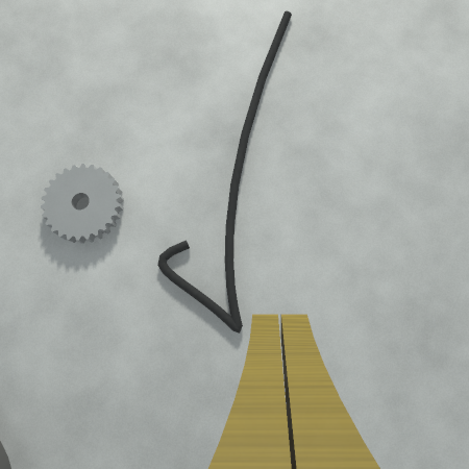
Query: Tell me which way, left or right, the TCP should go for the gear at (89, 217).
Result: left
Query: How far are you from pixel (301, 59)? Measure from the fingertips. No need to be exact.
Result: 10 in
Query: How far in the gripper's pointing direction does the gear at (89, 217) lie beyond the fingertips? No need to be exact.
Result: 7 in
